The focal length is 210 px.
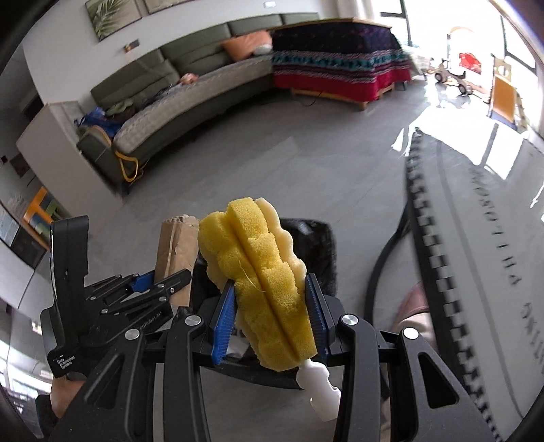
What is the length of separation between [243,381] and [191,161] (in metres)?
1.263

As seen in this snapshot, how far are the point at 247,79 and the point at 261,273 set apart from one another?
66.27 inches

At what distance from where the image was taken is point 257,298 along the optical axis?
0.358 ft

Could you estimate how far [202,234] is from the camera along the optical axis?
0.412ft

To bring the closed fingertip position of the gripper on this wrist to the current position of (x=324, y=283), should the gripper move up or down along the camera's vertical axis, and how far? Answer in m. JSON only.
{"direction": "down", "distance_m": 0.066}

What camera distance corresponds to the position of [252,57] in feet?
4.693

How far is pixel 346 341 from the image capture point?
0.224 feet

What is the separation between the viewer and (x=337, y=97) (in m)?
1.239

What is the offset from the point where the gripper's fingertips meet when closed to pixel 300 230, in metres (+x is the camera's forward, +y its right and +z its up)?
(0.317, 0.059, 0.036)

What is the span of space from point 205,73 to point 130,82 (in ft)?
2.330

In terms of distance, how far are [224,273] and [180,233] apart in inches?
4.61

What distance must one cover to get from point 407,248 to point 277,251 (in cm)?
63.7

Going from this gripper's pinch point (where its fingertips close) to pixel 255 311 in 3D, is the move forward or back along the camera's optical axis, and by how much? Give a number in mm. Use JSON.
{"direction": "back", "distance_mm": 21}

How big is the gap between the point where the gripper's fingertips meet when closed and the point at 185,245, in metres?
0.128

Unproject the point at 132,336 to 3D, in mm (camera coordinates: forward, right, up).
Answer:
(60, -55, -42)

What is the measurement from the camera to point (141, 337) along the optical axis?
0.061m

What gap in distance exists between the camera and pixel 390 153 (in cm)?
88.3

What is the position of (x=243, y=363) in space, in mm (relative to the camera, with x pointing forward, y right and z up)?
(422, -68, -318)

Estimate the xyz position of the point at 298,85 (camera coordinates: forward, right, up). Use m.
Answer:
(1.349, 0.203, 1.134)

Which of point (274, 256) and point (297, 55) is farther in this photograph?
point (297, 55)

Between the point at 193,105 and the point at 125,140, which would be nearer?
the point at 125,140

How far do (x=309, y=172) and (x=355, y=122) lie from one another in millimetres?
577

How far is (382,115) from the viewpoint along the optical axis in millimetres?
1129

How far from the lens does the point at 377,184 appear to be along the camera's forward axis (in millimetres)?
783

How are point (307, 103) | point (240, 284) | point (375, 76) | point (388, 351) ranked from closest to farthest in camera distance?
point (388, 351), point (240, 284), point (375, 76), point (307, 103)

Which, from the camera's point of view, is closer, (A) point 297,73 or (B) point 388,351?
(B) point 388,351

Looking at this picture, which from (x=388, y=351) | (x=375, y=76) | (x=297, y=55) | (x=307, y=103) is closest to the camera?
(x=388, y=351)
